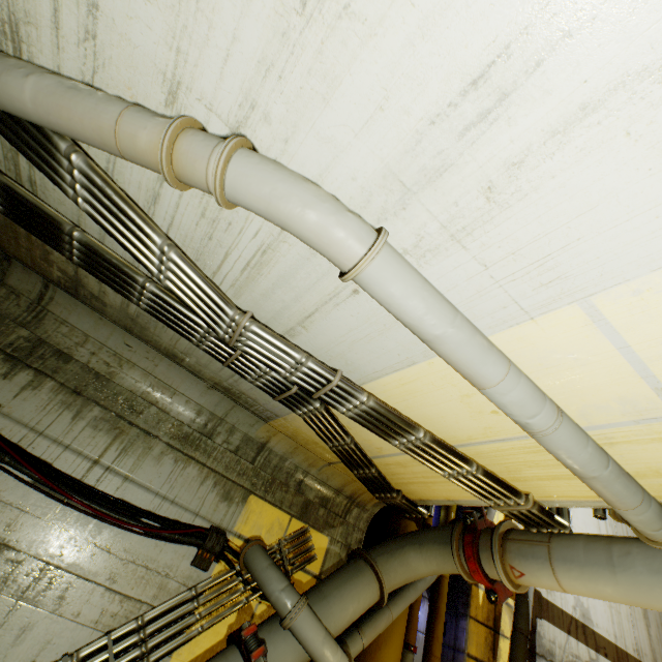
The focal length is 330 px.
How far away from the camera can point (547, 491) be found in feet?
9.83

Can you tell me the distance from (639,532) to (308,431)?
116 inches

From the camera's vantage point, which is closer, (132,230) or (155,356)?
(132,230)

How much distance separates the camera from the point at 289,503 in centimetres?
436

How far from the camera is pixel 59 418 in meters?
3.36

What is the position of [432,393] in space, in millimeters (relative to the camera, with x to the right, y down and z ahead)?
(777, 477, 2523)

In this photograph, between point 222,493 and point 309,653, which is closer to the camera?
point 309,653

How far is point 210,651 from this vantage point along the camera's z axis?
11.0ft

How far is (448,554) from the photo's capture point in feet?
12.8

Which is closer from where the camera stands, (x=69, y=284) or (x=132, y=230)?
(x=132, y=230)

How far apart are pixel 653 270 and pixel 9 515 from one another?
4.83m

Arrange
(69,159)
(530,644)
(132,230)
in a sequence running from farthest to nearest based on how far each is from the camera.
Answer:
(530,644)
(132,230)
(69,159)

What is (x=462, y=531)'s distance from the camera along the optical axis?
12.9ft

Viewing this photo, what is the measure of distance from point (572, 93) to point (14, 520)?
186 inches

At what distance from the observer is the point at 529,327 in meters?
1.79

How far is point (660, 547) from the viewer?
2.38 m

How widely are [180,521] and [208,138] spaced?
375cm

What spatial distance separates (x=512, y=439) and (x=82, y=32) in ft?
11.6

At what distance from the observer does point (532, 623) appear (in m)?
6.08

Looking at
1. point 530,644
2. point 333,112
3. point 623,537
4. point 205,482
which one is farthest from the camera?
point 530,644

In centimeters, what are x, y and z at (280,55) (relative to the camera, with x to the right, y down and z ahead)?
(-19, -107, 128)

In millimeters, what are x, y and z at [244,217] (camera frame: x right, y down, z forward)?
(-502, -658, 1923)

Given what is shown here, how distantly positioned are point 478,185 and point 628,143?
0.47 metres
